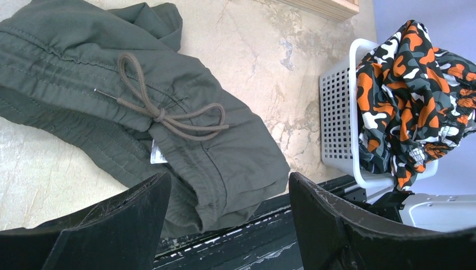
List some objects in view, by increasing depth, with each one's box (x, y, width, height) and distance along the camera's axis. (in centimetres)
1. orange camouflage clothing: [356, 21, 120, 169], 39.0 cm
2. white plastic basket: [319, 39, 119, 149], 44.6 cm

